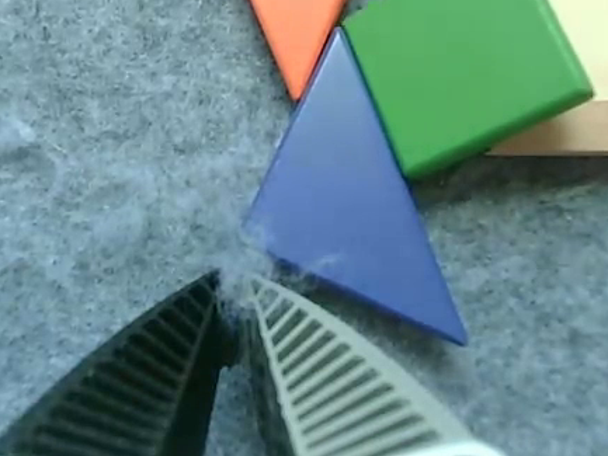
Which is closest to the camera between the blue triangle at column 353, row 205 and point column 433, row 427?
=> Point column 433, row 427.
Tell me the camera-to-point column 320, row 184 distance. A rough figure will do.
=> About 5 inches.
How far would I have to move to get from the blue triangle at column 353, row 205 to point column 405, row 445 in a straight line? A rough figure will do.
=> About 2 inches.
